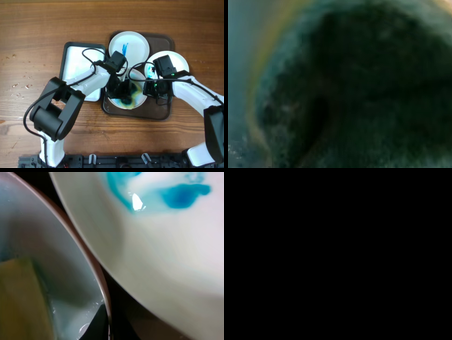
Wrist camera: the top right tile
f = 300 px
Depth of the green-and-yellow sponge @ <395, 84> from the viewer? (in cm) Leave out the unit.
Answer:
8.7
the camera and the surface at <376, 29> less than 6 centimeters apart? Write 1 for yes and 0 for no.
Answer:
0
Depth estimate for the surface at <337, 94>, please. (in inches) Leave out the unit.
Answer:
3.4
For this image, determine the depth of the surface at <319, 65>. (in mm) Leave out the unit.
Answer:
86
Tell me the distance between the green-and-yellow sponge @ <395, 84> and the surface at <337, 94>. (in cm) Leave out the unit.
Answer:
1.6
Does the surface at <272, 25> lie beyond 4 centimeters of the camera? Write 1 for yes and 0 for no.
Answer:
1
